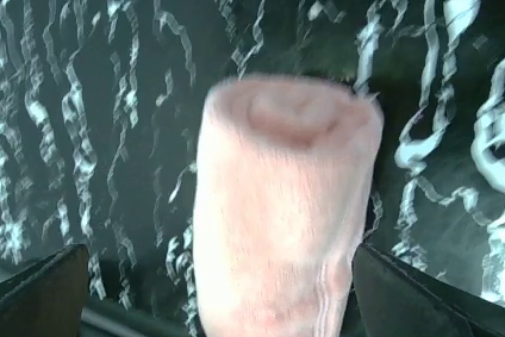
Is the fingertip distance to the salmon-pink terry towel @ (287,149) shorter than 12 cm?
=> Yes.
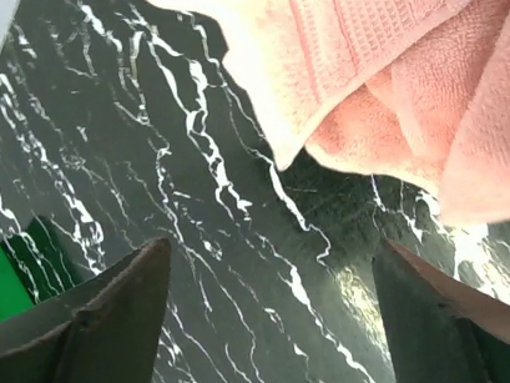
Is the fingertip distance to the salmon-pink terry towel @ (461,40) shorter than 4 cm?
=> No.
